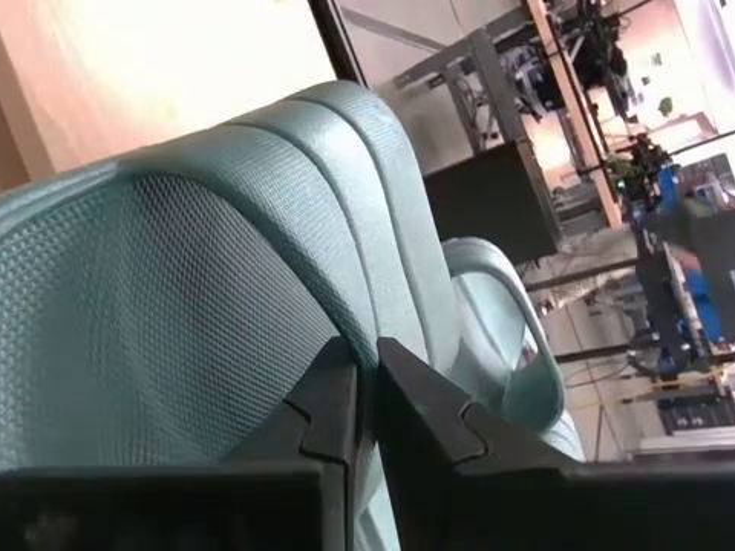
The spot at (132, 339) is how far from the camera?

9.9 cm

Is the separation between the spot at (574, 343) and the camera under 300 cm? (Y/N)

N

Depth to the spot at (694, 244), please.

279.1 cm

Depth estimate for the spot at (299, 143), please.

10.7 cm

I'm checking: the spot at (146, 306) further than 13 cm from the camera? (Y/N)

N

